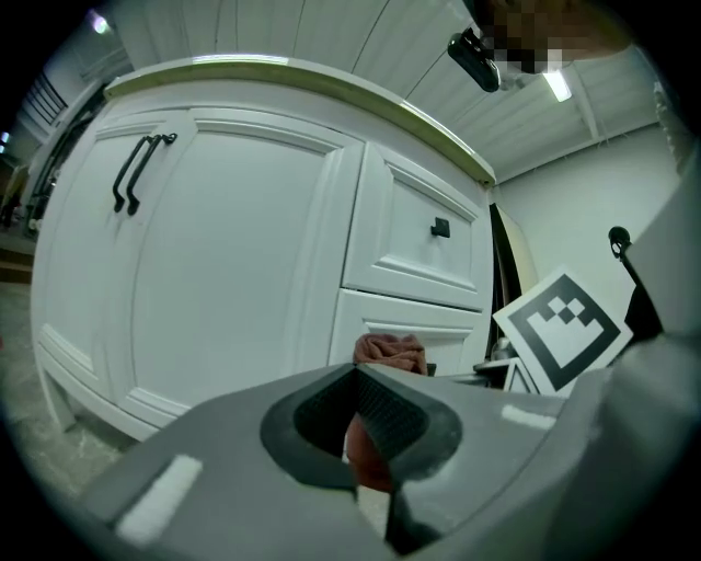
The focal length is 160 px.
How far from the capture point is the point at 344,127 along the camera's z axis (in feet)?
0.661

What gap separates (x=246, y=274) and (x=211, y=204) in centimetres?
9.3

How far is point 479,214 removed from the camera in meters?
0.293

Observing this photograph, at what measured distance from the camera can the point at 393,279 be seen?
205 millimetres

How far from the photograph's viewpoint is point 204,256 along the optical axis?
0.456 ft

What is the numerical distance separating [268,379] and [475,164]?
0.546m

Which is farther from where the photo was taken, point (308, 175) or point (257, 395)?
point (308, 175)

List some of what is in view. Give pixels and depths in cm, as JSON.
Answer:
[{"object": "cloth", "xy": [391, 351], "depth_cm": 14.7}]

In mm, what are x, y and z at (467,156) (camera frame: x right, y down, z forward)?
(254, -274, 266)

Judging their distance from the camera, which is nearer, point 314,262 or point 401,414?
point 401,414

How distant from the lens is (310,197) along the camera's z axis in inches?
7.17

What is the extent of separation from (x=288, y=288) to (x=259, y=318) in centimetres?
4.4

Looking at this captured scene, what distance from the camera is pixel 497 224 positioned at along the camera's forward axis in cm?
141.1

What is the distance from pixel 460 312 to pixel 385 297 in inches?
6.21

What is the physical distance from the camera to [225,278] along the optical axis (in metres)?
0.147

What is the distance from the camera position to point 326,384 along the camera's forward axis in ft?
0.261

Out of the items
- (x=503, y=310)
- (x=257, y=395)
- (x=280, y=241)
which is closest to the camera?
(x=257, y=395)

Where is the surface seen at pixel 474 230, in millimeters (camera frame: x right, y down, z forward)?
(253, -103, 284)
